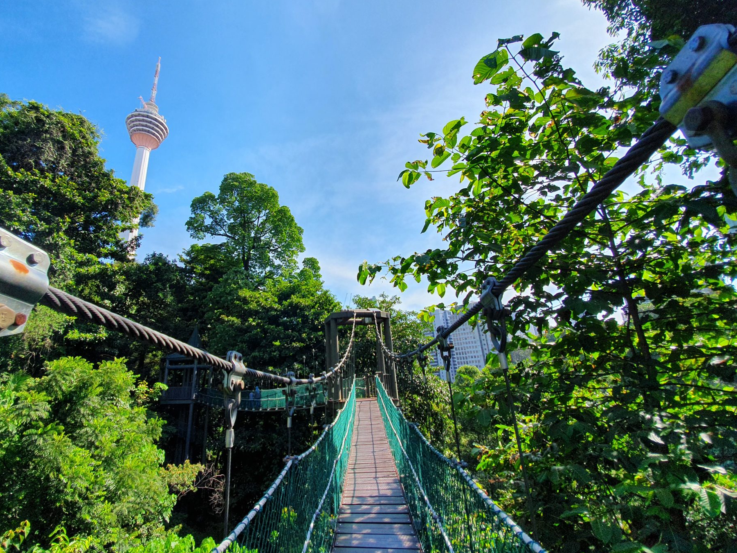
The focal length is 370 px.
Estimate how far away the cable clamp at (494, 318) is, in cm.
154.3
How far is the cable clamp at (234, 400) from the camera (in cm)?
143.6
